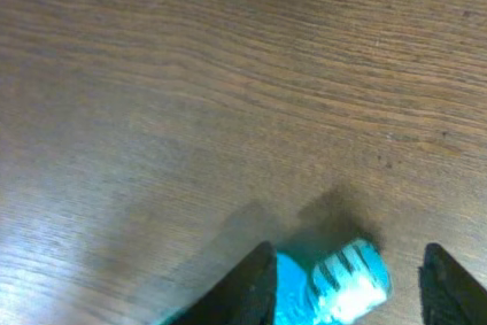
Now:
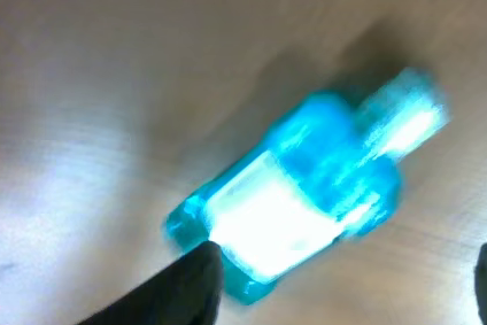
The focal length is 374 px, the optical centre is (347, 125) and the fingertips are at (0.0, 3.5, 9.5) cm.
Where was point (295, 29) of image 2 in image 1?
[258, 186]
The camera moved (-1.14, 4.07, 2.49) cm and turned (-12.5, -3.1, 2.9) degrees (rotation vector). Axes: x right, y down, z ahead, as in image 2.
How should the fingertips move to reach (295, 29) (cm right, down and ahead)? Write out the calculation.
In image 1: (258, 186)
Lens distortion: small
Without the rotation = (258, 186) rotated by (12.5, 3.1, -2.9) degrees = (281, 107)
Parallax in y = 107 − 29 = 78 px
Pixels from centre = 107 − 125 = -18 px
Depth = (focal length × move down − pixels from centre × move ahead) ÷ parallax = (374 × 4.07 − (-18) × 2.49) ÷ 78 = (1522.18 − (-44.82)) ÷ 78 = 1567 ÷ 78 = 20.1 cm
Right of the camera = (x − centre x) × depth ÷ focal length = (295 − 347) × 20.1 ÷ 374 = -2.8 cm
Down from the camera = (y − centre y) × depth ÷ focal length = (29 − 125) × 20.1 ÷ 374 = -5.2 cm
Offset = (right, down, depth) − fingertips = (-2.8, -5.2, 20.1) − (0.0, 3.5, 9.5) = (-2.8, -8.7, 10.6) cm
Between the fingers? no
